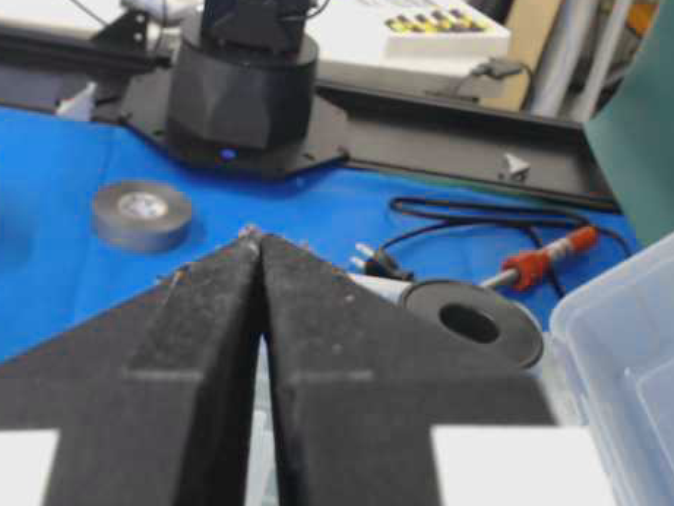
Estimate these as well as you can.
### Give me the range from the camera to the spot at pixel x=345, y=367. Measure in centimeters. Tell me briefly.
The estimated depth of the spot at pixel x=345, y=367 from the camera is 9.7 cm.

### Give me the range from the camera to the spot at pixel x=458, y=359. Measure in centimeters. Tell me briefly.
The estimated depth of the spot at pixel x=458, y=359 from the camera is 9.9 cm.

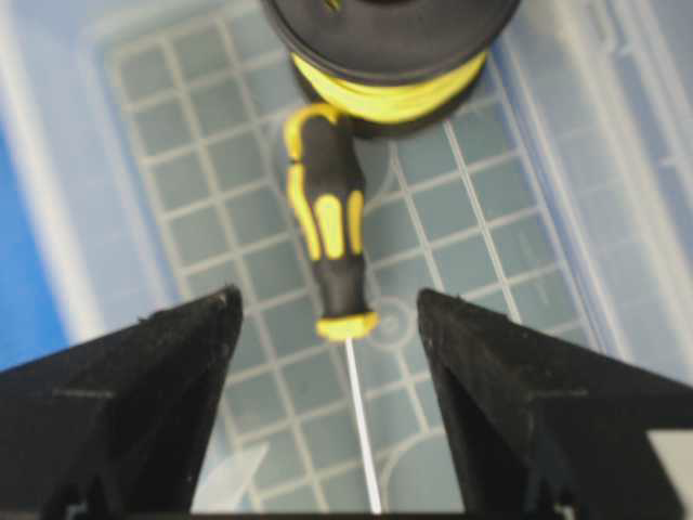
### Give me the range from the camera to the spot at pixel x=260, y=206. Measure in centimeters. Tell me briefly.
The estimated depth of the spot at pixel x=260, y=206 from the camera is 30.3 cm.

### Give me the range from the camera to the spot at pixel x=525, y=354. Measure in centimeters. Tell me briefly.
The estimated depth of the spot at pixel x=525, y=354 from the camera is 10.4 cm.

